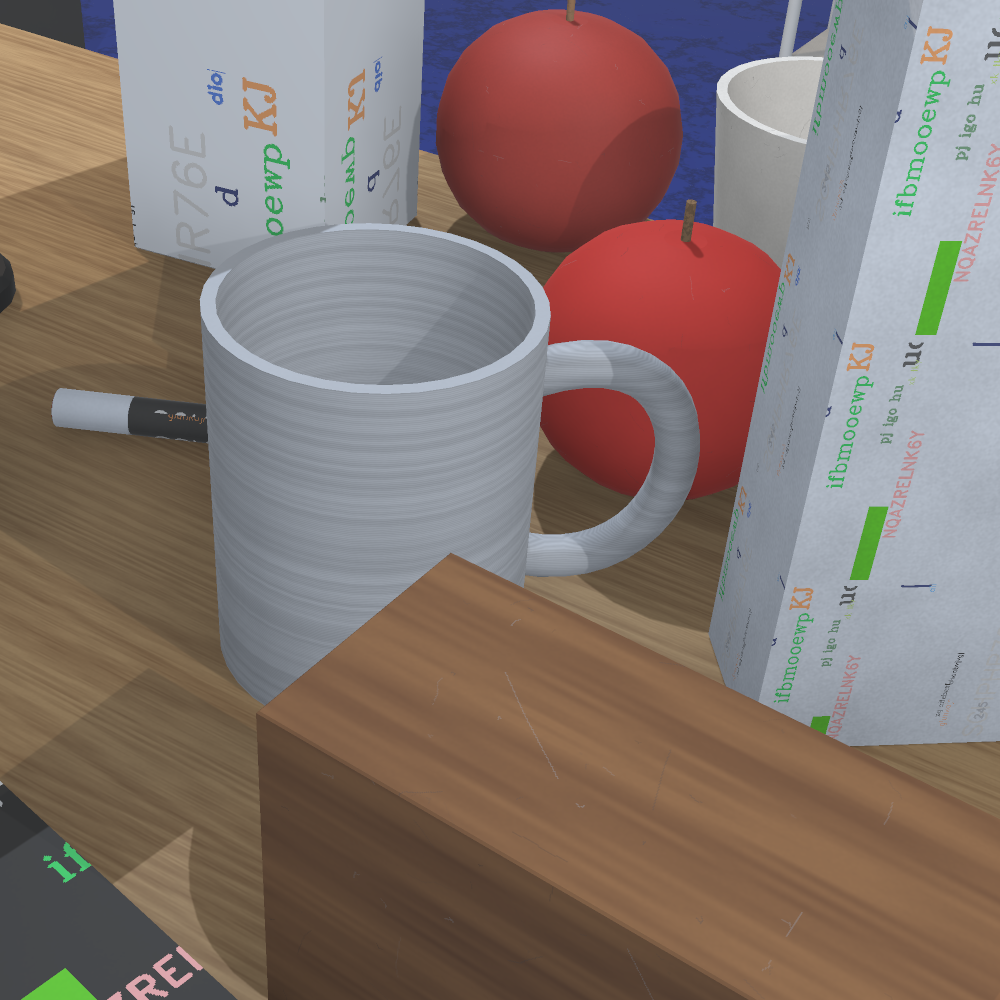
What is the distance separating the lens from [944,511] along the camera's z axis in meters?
0.285

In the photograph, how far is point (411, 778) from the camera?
0.670 feet

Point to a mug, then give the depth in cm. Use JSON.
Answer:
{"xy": [400, 455], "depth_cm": 27.4}

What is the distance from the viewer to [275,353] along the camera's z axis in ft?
1.066

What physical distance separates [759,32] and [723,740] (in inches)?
106.79

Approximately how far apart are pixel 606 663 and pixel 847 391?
0.247 feet

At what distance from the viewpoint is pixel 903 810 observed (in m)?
0.206

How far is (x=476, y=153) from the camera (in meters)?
0.466

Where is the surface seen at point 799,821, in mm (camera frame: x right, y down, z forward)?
(41, 44, 203)

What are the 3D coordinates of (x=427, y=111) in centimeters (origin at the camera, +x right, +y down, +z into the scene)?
(-11.4, -61.0, 231.6)

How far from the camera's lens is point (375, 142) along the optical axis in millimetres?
471

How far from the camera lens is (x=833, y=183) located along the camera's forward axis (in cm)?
26.3

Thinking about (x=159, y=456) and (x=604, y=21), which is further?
(x=604, y=21)

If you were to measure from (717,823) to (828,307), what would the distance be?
0.349 feet

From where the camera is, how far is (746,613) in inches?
12.54

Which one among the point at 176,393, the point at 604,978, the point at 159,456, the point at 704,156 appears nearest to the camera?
the point at 604,978

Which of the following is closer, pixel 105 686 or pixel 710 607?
pixel 105 686

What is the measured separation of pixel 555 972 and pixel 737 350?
0.609 ft
